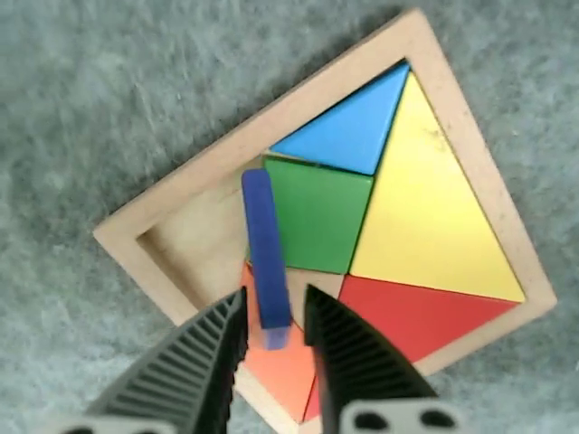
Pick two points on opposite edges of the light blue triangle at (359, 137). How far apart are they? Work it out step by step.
True span ≈ 2.5 cm
Edge pixels: (337, 104), (377, 165)
Span in the image = √((377 − 337)² + (165 − 104)²) = 73 px
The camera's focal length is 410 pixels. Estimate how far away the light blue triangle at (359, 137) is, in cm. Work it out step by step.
Distance from the camera = focal length × true span ÷ span in the image = 410 × 2.5 ÷ 73 = 14.0 cm
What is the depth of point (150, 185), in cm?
14.4
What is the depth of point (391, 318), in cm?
16.8
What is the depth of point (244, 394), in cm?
18.0
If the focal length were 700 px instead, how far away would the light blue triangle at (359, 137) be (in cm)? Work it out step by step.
Distance from the camera = focal length × true span ÷ span in the image = 700 × 2.5 ÷ 73 = 24.0 cm
